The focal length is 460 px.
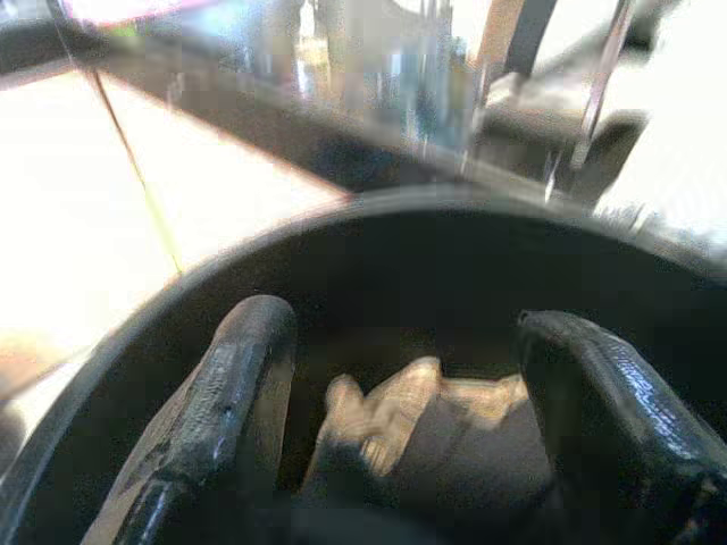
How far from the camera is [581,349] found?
0.250 feet

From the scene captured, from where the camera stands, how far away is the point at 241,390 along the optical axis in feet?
0.214

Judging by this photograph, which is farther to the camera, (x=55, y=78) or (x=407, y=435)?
(x=55, y=78)

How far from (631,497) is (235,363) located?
0.058 metres

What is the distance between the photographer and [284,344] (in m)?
0.086

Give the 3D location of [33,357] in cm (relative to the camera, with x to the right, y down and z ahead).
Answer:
(-65.5, 16.9, 90.5)

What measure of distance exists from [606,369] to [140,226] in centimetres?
104.0

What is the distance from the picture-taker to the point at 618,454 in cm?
6.5

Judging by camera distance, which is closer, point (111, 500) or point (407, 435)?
point (111, 500)

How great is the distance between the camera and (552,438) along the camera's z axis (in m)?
0.085

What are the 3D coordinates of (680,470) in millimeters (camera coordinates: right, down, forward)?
(39, 25, 57)

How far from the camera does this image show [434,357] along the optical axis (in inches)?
11.86

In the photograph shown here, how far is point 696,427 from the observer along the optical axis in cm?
6.1

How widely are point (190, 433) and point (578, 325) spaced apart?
6.7cm

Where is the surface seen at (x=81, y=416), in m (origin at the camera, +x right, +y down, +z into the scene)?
(-0.085, 0.043, 0.137)

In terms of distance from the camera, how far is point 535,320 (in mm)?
94

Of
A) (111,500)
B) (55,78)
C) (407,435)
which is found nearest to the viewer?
(111,500)

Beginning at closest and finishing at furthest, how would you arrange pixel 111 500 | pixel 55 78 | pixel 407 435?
pixel 111 500, pixel 407 435, pixel 55 78

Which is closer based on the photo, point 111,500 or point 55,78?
point 111,500

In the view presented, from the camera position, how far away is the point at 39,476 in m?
0.122

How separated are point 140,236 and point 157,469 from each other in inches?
40.24
